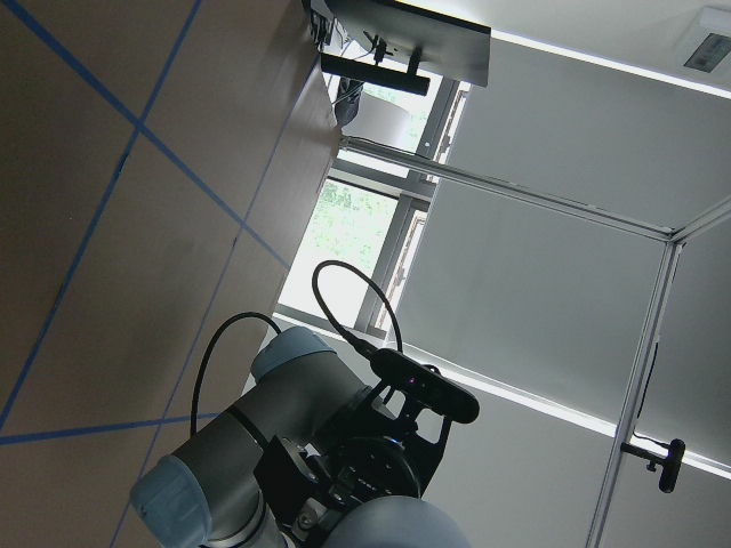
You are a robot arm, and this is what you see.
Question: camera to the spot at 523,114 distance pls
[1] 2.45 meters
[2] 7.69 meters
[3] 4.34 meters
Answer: 1

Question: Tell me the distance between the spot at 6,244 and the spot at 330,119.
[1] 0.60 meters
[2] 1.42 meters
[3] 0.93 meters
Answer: 3

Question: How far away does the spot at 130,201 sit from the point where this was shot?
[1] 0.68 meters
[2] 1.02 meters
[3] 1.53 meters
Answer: 1

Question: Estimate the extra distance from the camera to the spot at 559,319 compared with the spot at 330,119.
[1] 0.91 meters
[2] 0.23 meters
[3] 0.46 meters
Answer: 1

